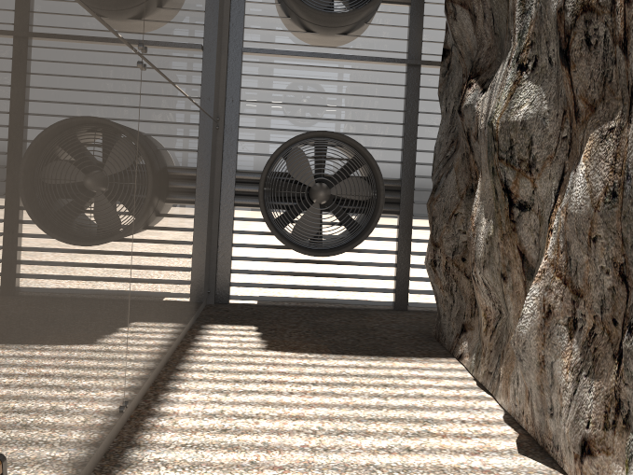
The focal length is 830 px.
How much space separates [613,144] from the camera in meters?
4.70

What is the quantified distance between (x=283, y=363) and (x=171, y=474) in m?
3.18

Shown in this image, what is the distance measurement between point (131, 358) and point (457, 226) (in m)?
4.12

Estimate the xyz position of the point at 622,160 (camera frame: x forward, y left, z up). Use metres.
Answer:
(4.55, -1.73, 0.43)

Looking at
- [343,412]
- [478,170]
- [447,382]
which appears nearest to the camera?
[343,412]

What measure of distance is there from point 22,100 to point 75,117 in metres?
0.77

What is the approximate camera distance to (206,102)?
9.89 metres

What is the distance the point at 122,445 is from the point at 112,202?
1.64m

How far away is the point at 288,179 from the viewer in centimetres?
1182

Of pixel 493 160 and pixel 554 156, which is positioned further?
pixel 493 160

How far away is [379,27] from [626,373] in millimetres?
8400

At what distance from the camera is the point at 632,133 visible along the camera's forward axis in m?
4.33

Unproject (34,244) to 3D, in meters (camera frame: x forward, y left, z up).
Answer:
(3.46, 1.14, -0.02)

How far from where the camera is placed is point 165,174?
274 inches

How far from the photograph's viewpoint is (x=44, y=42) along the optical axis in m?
3.41

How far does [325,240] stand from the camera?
12.0 metres

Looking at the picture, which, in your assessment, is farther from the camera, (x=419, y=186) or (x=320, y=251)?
(x=419, y=186)

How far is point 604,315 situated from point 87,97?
3.14 metres

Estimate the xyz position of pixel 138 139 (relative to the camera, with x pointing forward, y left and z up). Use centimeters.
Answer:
(563, 119, 66)

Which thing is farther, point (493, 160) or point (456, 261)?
point (456, 261)

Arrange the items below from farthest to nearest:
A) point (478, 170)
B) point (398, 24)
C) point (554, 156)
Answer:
point (398, 24) > point (478, 170) > point (554, 156)

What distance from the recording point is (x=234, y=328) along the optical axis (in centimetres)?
997

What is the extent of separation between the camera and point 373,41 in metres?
11.9
